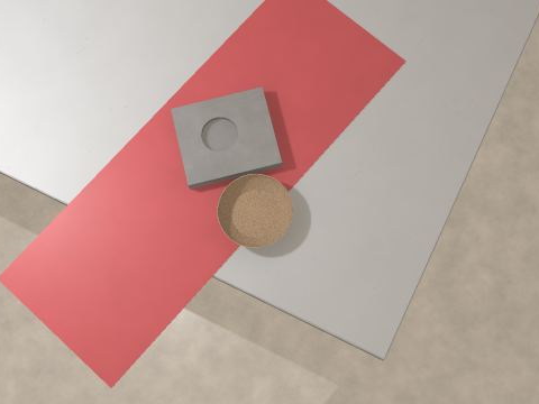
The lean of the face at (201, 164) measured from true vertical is 90 deg.
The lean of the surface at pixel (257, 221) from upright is 90 deg.
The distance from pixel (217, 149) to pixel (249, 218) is 113 mm.
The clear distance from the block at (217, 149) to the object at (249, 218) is 7 mm.
